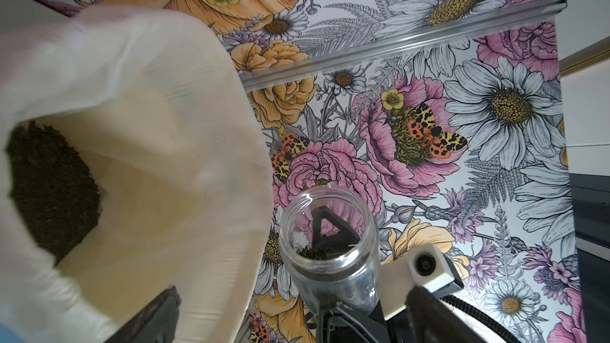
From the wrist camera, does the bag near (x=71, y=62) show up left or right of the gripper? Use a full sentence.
With respect to the fingers, the bag near (x=71, y=62) is located on the left.
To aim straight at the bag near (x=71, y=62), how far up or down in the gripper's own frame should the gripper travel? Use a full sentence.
In the gripper's frame, the bag near (x=71, y=62) sits relative to its pointing line, up or down, at 7.9 cm up.
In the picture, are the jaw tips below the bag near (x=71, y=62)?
Yes.
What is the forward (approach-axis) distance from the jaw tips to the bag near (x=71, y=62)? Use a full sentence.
The along-axis distance from the fingertips to the bag near (x=71, y=62) works out to 7.6 cm.
